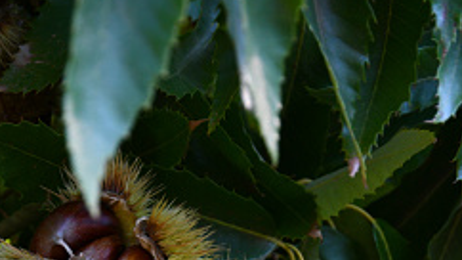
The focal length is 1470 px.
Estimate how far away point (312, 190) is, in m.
0.519
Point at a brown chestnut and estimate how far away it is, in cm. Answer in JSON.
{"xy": [71, 230], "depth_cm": 46.2}
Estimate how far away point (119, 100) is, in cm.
33.8
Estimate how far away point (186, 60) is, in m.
0.521
